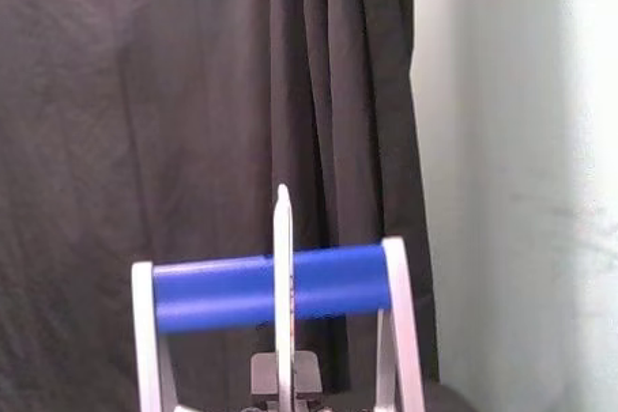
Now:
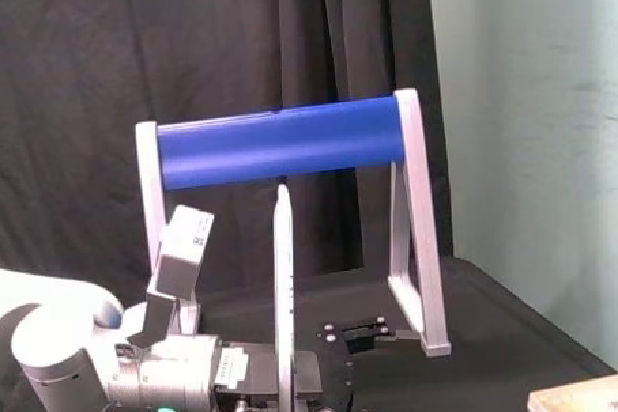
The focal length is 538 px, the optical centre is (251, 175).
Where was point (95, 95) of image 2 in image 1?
[88, 188]
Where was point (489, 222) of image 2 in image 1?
[473, 326]
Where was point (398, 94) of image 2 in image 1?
[385, 244]
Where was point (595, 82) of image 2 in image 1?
[571, 209]
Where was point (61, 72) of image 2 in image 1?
[56, 164]
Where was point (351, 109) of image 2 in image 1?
[341, 257]
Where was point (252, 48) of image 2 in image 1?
[244, 152]
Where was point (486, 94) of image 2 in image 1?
[469, 203]
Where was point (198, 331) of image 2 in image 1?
out of view
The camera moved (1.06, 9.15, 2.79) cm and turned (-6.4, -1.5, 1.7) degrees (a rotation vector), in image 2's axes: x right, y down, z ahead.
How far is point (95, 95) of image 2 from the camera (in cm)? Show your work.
Match in image 1: (88, 188)
Lens distortion: small
Without the rotation = (88, 188) rotated by (6.4, 1.5, -1.7) degrees = (102, 133)
Shift in y = 133 - 95 = 38 px
Pixels from centre = 133 - 175 = -42 px
Depth = (focal length * move down - pixels from centre * move ahead) / shift = (538 * 9.15 - (-42) * 2.79) / 38 = (4922.7 - (-117.18)) / 38 = 5039.88 / 38 = 132.6 cm
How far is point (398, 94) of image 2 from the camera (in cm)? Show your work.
Match in image 1: (385, 244)
Lens distortion: small
Without the rotation = (385, 244) rotated by (6.4, 1.5, -1.7) degrees = (400, 180)
Shift in y = 180 - 94 = 86 px
Pixels from centre = 180 - 175 = 5 px
Depth = (focal length * move down - pixels from centre * move ahead) / shift = (538 * 9.15 - 5 * 2.79) / 86 = (4922.7 - 13.95) / 86 = 4908.75 / 86 = 57.1 cm
